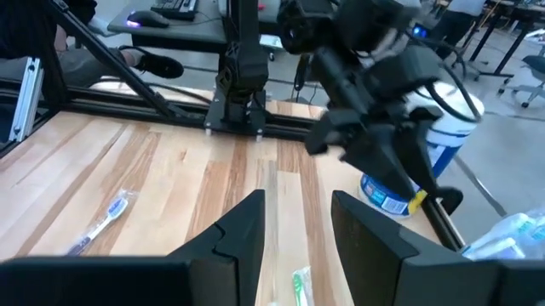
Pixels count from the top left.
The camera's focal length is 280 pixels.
> In the left-right direction, how far is the bagged toothbrush seen at 120,203 from the fingers?
22.7 centimeters to the left
> Should the gripper go up or down in the onboard camera view so it's aimed squarely at the bagged toothbrush seen at 120,203?
down
> How far does the TCP still need to travel forward to reach the level of the bagged toothbrush seen at 120,203?
24.3 centimeters
